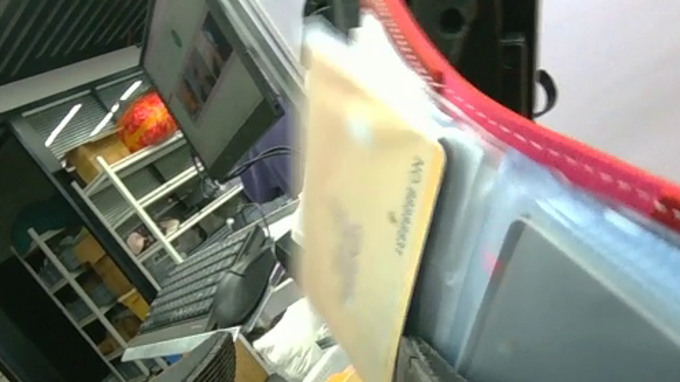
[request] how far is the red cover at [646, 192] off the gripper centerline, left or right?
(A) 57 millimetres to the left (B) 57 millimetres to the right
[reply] B
